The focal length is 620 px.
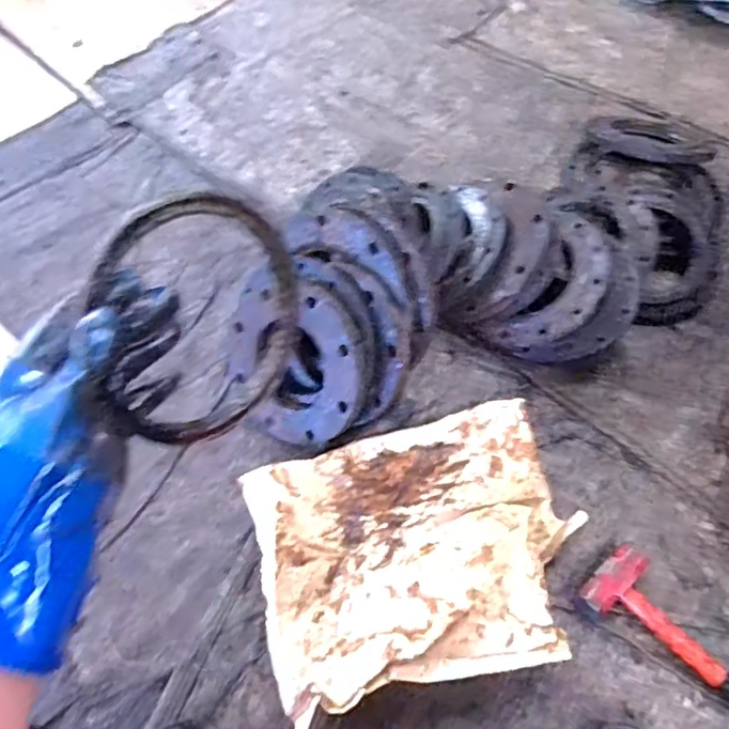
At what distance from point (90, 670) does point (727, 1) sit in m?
1.77

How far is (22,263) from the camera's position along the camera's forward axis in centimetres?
110.2

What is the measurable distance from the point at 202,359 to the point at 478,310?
0.43m

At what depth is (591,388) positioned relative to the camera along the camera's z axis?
3.063ft

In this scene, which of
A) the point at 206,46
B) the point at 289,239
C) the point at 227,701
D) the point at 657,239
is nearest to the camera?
the point at 227,701

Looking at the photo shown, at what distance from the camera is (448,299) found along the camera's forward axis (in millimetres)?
914

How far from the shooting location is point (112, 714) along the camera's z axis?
747 mm

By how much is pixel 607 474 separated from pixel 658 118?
72.8 centimetres

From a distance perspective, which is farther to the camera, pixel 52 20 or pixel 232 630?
pixel 52 20

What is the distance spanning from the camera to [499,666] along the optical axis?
699 millimetres

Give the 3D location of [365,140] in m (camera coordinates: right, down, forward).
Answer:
(0.001, -0.450, 1.256)

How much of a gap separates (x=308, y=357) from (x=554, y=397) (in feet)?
1.20

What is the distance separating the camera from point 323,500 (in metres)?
0.83

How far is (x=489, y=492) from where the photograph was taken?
799 mm

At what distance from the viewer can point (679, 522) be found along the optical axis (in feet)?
2.70

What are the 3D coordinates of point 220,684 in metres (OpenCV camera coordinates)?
(-0.175, 0.390, 0.761)

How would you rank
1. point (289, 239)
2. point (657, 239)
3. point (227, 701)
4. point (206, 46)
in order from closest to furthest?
point (227, 701), point (289, 239), point (657, 239), point (206, 46)

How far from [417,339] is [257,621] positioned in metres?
0.42

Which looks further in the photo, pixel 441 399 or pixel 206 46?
pixel 206 46

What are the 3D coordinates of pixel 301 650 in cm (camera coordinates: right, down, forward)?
(-7.2, 32.9, 71.9)

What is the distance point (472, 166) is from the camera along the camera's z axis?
3.967 feet

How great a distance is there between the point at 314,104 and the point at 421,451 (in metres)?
0.84

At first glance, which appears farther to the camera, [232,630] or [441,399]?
[441,399]
